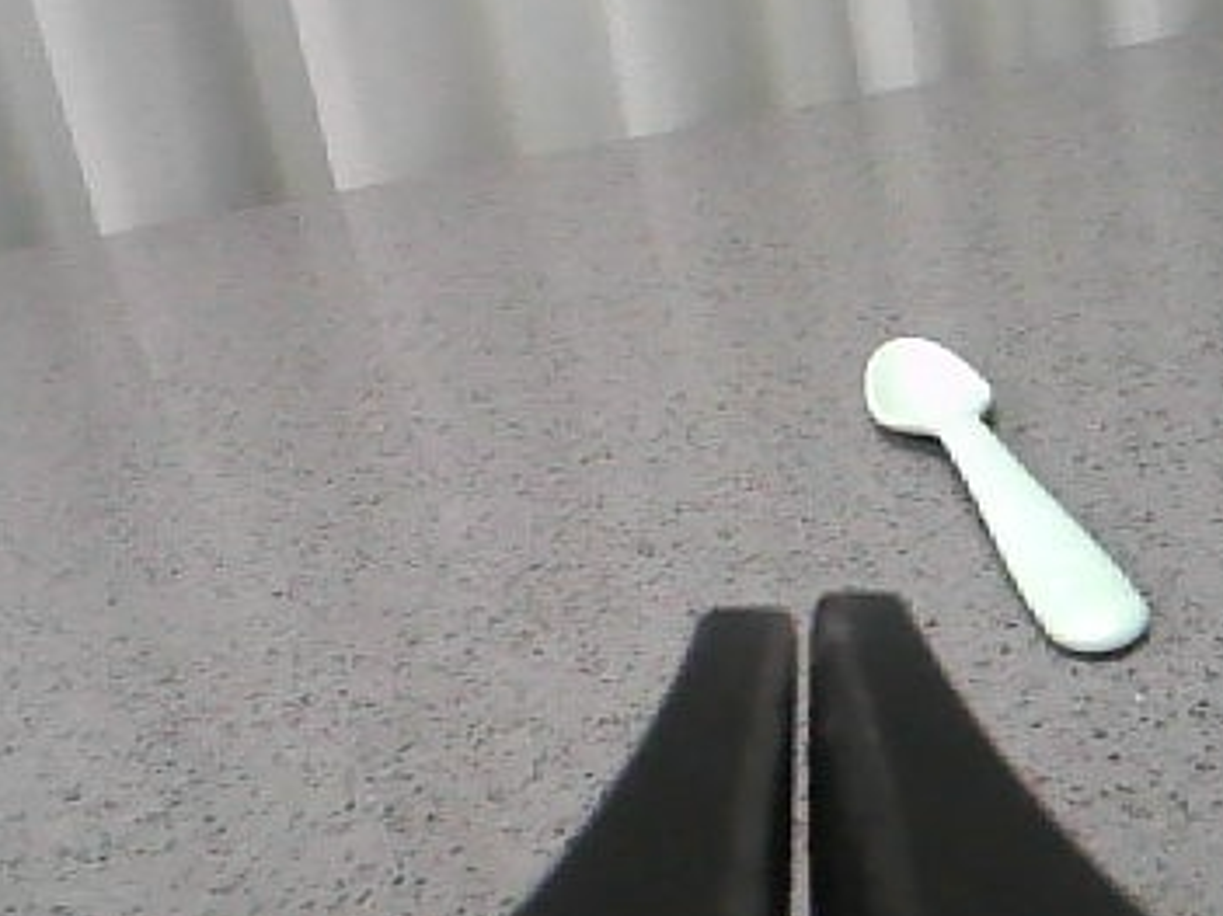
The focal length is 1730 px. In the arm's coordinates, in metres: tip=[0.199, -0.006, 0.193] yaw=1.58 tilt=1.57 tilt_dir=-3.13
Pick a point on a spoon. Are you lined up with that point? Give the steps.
Spoon: pixel (925, 391)
Spot straight below the gripper: below the picture
Offset right in the picture ≈ 0.024 m
Offset up in the picture ≈ 0.328 m
Picture right, in the arm's axes = (cos(yaw), sin(yaw)) = (cos(1.58), sin(1.58)) = (-0.009, 1.000)
Picture up, in the arm's axes = (-sin(yaw), cos(yaw)) = (-1.000, -0.009)
Move = offset right * picture right + offset up * picture up = 0.024 * (-0.009, 1.000) + 0.328 * (-1.000, -0.009) = (-0.328, 0.021) m
Goal = tip + move = (0.199, -0.006) + (-0.328, 0.021) = (-0.129, 0.015) m
Length of the move = sqrt((-0.328)^2 + 0.021^2) = 0.329 m
Lined up (within 0.02 m)? 0.329 >= 0.02, so no
